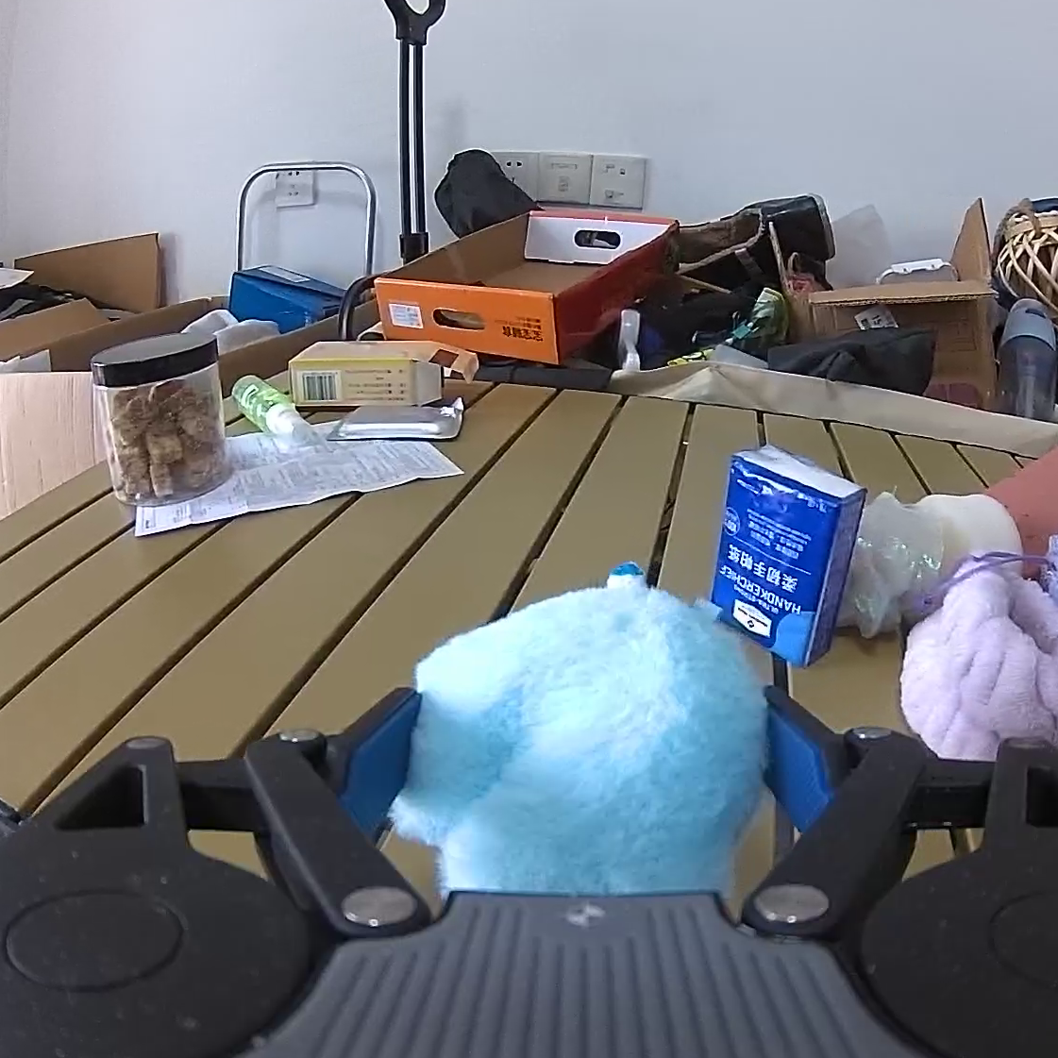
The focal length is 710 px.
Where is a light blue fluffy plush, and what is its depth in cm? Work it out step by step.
Position in the image: (594, 699)
Edge pixels: (415, 729), (765, 729)
Size in the image = 765 - 415 = 350 px
Actual size ≈ 6.5 cm
Depth = focal length · actual size / size in the image = 710 · 6.5 / 350 = 13.2 cm
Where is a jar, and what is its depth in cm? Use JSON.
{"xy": [159, 426], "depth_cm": 37.1}
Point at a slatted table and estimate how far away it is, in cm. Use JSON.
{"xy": [310, 605], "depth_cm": 30.1}
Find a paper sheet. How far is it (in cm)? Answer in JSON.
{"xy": [310, 478], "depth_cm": 42.6}
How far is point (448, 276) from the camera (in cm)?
81.4
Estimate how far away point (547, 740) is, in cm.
11.9
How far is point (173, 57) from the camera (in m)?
1.015
